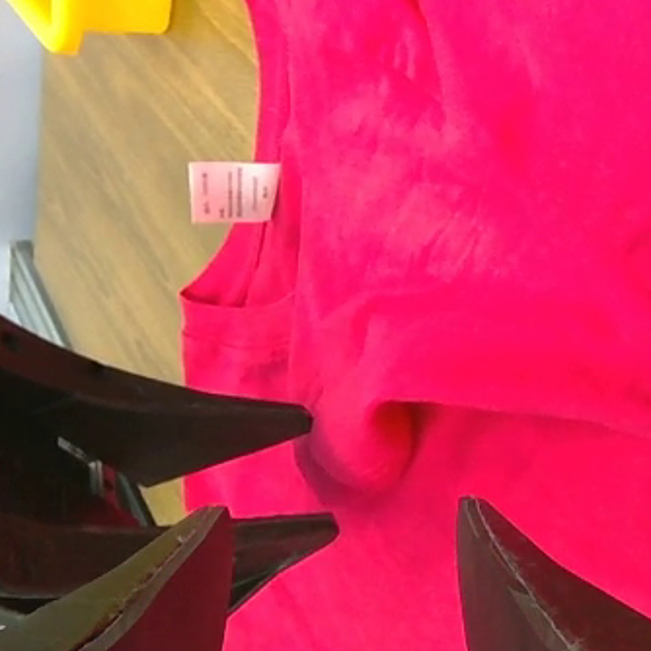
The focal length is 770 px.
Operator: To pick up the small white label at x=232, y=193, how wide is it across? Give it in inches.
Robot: 0.9 inches
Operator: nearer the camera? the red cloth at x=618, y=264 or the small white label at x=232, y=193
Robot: The red cloth
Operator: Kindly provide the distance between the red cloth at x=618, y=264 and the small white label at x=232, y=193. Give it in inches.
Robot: 7.1 inches
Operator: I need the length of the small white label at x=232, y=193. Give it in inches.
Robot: 1.4 inches
